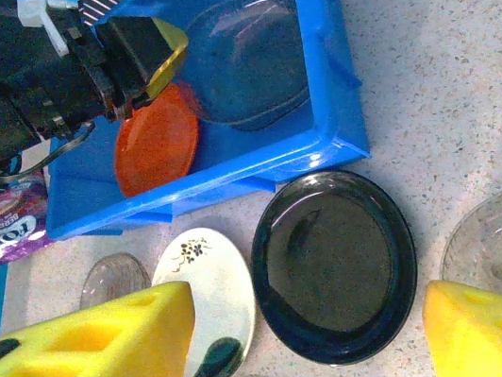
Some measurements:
1. Should the camera swing left or right to bring the orange plate located at 157,142 toward the centre of the view?
Left
2. If I push the orange plate located at 157,142 from its right side, will it move away from the centre or toward the centre of the photo?
Away from the centre
